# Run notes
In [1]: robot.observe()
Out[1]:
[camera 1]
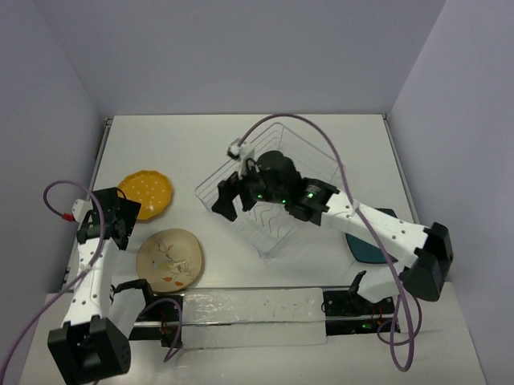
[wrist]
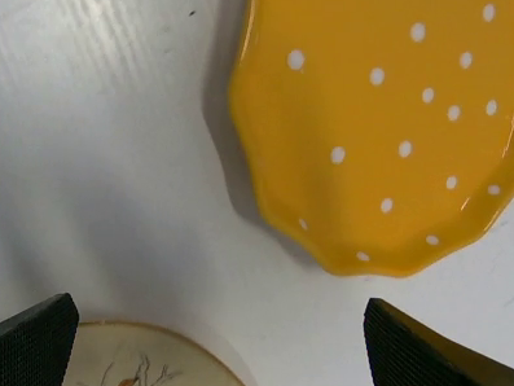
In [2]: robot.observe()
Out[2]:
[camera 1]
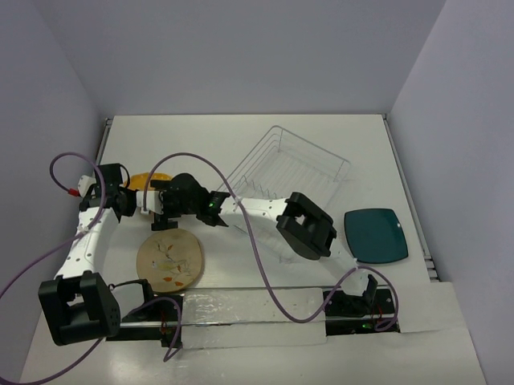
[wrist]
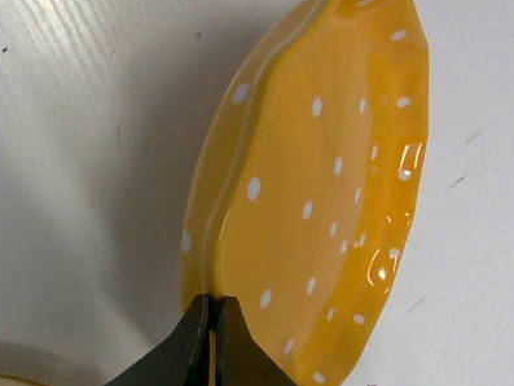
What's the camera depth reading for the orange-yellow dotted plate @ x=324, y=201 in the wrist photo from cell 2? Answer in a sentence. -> The depth at the orange-yellow dotted plate @ x=324, y=201 in the wrist photo from cell 2 is 23.9 cm.
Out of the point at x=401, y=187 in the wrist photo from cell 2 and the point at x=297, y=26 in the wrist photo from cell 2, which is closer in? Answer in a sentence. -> Of the point at x=401, y=187 in the wrist photo from cell 2 and the point at x=297, y=26 in the wrist photo from cell 2, the lower depth value goes to the point at x=297, y=26 in the wrist photo from cell 2.
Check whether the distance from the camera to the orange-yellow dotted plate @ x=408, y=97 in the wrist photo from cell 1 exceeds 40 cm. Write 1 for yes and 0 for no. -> 0
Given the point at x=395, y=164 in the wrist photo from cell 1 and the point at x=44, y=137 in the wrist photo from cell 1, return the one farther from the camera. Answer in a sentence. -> Comparing the point at x=395, y=164 in the wrist photo from cell 1 with the point at x=44, y=137 in the wrist photo from cell 1, the object at greater depth is the point at x=395, y=164 in the wrist photo from cell 1.
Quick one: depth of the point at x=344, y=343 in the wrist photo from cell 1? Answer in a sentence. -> The z-distance from the camera to the point at x=344, y=343 in the wrist photo from cell 1 is 28.7 cm.
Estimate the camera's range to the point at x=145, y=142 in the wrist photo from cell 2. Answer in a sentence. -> Looking through the camera, the point at x=145, y=142 in the wrist photo from cell 2 is about 22.8 cm away.
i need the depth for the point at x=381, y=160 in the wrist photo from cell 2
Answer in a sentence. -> The distance from the camera to the point at x=381, y=160 in the wrist photo from cell 2 is 27.5 cm.
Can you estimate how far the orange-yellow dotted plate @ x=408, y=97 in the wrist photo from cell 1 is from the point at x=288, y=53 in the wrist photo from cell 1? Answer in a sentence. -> The estimated distance from the orange-yellow dotted plate @ x=408, y=97 in the wrist photo from cell 1 to the point at x=288, y=53 in the wrist photo from cell 1 is 7.0 cm.
